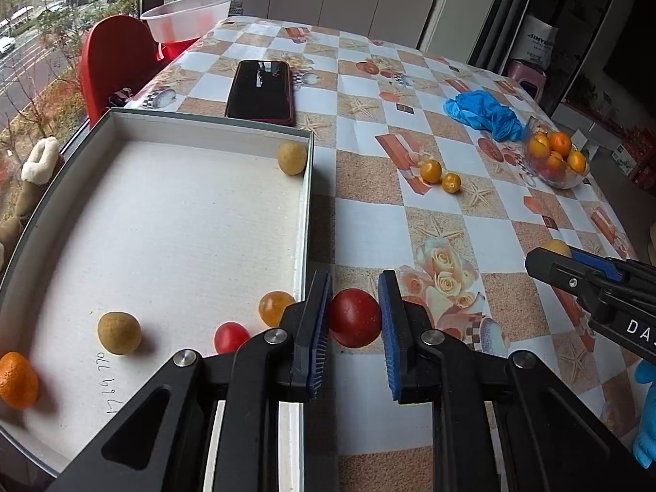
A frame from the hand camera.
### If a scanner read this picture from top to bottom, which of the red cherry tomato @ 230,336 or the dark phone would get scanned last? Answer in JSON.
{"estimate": "the red cherry tomato"}

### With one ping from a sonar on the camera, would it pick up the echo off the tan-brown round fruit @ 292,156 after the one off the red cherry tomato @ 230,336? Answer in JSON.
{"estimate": "yes"}

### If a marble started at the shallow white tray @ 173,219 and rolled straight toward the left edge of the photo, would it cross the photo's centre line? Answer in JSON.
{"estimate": "no"}

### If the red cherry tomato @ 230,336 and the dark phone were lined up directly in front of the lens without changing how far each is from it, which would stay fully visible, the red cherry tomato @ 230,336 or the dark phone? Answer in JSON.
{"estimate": "the red cherry tomato"}

